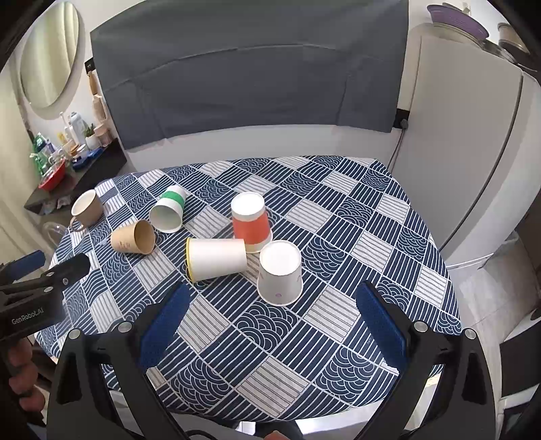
[request] Work out how far the green-banded cup is from the camera's viewpoint. I need it in centimeters. (Use "n/a" if it's out of view.)
[reply] 38.3 cm
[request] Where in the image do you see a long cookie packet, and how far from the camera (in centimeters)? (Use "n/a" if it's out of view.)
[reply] n/a
[request] Is a brown paper cup in the frame?
[reply] Yes
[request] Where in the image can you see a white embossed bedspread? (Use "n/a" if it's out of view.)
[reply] n/a
